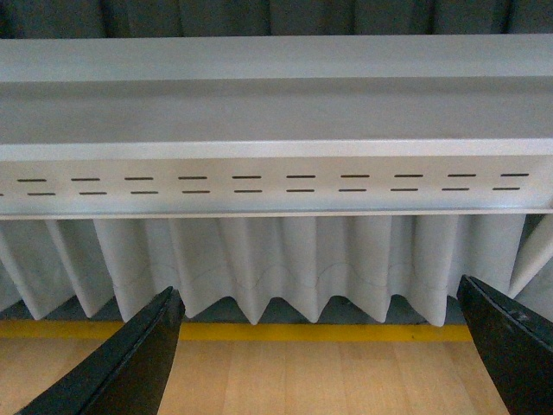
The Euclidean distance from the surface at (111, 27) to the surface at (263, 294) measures 55.1 centimeters.
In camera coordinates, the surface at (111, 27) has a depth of 55.4 centimeters.
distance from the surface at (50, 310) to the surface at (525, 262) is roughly 103.9 centimeters
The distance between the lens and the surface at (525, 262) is 68.9 centimeters.
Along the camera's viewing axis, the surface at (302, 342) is 76.5 centimeters out.
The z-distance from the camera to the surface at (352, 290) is 71.6 centimeters.
